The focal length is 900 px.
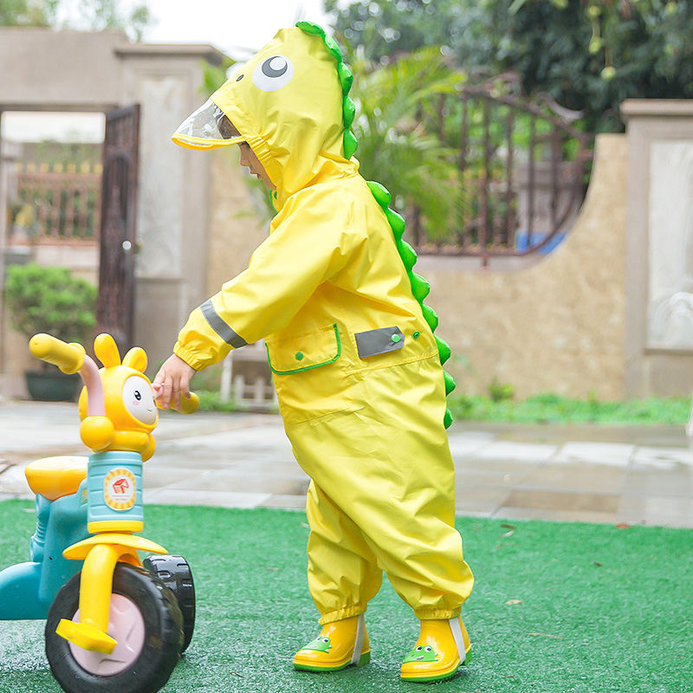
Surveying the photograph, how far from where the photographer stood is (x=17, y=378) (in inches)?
388

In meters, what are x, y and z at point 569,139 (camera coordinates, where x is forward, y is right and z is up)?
(12.09, 3.00, 2.78)

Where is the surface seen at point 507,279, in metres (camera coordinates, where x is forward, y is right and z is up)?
(9.06, 1.62, 0.68)

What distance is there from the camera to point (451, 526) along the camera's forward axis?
191 cm

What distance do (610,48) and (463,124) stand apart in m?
2.32

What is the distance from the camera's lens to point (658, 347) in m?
8.73

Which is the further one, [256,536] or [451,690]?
[256,536]

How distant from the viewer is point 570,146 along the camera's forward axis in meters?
12.9

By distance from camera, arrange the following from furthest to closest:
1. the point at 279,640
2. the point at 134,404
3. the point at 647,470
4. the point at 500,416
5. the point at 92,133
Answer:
1. the point at 92,133
2. the point at 500,416
3. the point at 647,470
4. the point at 279,640
5. the point at 134,404

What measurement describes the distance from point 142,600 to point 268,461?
11.3 feet

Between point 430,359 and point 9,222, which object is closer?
point 430,359

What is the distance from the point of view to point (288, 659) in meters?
1.96

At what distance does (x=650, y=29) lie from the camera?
9.72m

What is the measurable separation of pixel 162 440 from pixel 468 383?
4056mm

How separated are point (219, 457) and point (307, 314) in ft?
11.0

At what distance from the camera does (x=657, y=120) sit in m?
8.86

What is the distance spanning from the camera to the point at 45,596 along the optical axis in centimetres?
181

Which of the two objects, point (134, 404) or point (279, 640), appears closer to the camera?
point (134, 404)

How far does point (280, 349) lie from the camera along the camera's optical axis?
1.87 metres

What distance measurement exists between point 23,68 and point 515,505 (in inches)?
306

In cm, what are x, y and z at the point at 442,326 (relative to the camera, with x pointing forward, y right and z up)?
(916, 98, 21)

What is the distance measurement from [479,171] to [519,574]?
33.9ft

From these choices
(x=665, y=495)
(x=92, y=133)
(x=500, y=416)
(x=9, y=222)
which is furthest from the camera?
(x=92, y=133)
